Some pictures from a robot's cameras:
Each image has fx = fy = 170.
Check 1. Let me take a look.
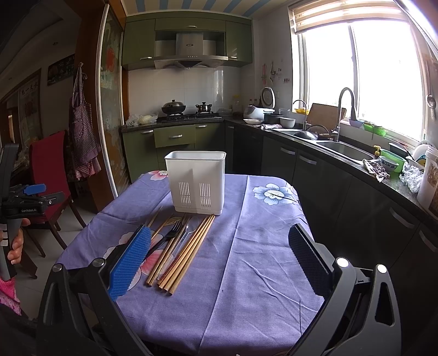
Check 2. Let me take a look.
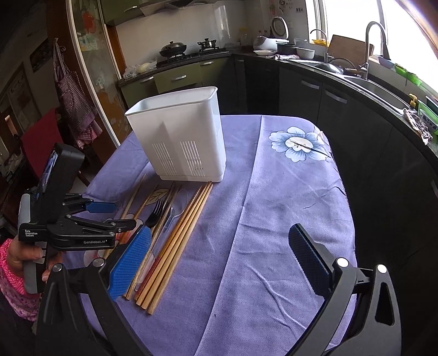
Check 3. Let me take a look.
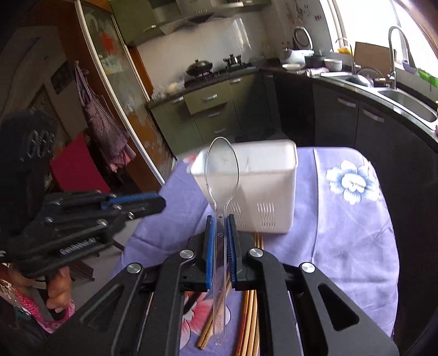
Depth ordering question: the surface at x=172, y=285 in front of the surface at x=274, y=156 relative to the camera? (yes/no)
yes
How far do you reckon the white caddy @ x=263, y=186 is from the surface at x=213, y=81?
around 1.62 m
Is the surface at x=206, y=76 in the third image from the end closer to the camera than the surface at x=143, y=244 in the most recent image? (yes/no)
no
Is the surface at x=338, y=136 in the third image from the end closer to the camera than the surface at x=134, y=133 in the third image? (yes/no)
yes
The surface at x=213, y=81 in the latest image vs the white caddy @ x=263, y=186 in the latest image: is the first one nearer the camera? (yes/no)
no
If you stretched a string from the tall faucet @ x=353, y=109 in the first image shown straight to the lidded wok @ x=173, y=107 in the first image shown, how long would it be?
around 1.88 m
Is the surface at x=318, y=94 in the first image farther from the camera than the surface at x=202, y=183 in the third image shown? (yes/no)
yes
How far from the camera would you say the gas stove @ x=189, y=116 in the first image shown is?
around 2.01 m
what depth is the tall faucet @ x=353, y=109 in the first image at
around 0.71 m
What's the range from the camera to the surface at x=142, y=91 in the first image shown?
around 1.98 m
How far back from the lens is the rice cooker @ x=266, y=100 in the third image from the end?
around 1.74 m
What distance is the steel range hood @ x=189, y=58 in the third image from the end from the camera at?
around 1.63 m
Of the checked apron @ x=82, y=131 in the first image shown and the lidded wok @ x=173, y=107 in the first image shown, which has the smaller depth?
the checked apron
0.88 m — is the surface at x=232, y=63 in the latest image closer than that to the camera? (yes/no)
no
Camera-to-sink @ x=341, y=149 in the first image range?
around 0.96 m
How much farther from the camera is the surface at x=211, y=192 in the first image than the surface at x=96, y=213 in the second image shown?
0.11 m
